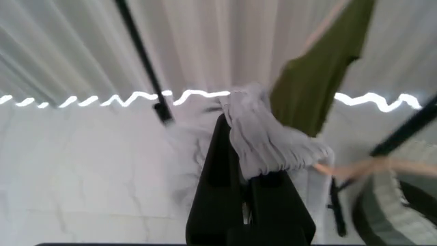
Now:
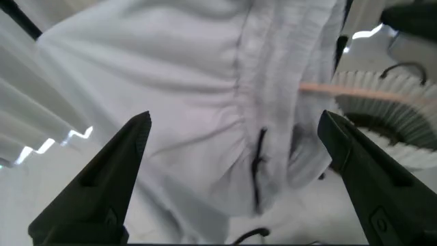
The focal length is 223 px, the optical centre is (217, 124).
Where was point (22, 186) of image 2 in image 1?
[58, 130]
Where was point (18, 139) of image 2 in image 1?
[69, 87]
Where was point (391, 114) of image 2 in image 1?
out of view
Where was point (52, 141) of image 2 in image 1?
[95, 99]
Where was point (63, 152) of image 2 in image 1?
[102, 111]
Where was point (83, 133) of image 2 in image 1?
[124, 101]
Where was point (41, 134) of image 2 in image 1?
[89, 90]
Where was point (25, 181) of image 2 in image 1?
[62, 126]
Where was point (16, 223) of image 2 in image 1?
[44, 160]
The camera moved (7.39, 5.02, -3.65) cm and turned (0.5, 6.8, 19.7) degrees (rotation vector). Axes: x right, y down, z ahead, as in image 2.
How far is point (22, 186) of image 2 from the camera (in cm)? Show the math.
Match in image 1: (58, 130)
Lens distortion: too large to triangulate
Estimated depth ≈ 143.0 cm
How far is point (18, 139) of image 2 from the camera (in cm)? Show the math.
Match in image 1: (69, 87)
Lens distortion: small
With the camera's turn undone = (69, 87) rotated by (-0.5, -6.8, -19.7) degrees = (24, 147)
Disparity in y = 147 - 139 = 8 px, too small to triangulate
Estimated depth ≈ 148.2 cm
